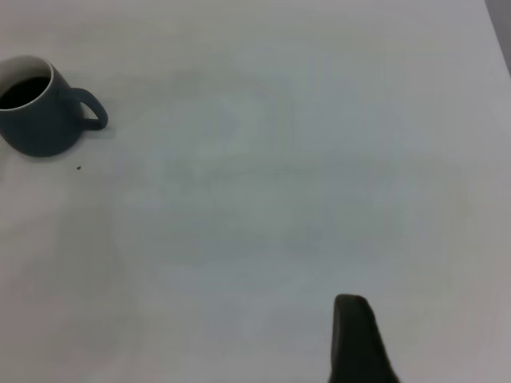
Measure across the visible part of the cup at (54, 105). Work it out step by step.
True span ≈ 9.4 cm
Edge pixels: (54, 67), (54, 155)
Span in the image = 155 − 67 = 88 px
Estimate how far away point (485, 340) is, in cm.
40.7
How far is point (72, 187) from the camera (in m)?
0.49
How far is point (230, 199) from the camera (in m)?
0.48
